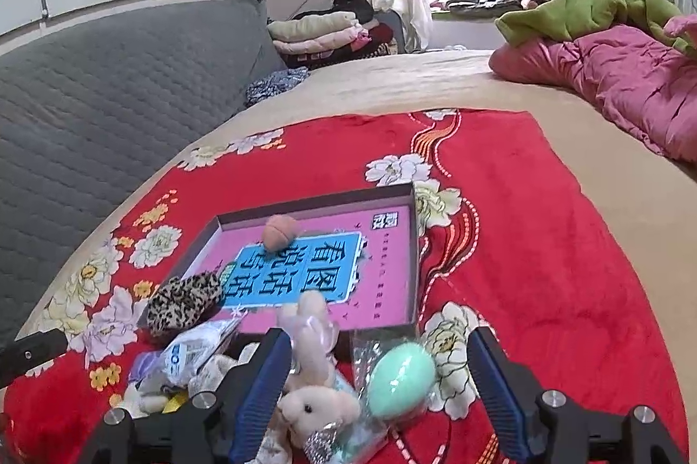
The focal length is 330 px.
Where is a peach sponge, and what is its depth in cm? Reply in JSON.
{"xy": [280, 232], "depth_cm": 39.0}
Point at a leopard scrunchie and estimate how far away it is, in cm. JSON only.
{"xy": [185, 302], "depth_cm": 29.0}
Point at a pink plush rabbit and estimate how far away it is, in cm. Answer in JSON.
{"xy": [315, 392], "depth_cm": 18.8}
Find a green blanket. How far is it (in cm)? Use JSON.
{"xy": [602, 1], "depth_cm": 59.7}
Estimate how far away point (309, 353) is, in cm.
19.6
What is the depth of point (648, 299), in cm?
23.7
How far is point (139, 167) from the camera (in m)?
0.741
